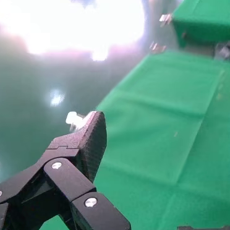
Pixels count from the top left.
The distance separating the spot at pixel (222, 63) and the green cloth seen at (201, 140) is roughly 443mm.
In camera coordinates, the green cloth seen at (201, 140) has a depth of 715mm.
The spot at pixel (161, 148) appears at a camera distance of 717mm.
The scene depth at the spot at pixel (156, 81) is 958mm.
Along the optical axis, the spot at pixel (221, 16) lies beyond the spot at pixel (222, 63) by 373mm.
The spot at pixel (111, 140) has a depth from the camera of 765mm.
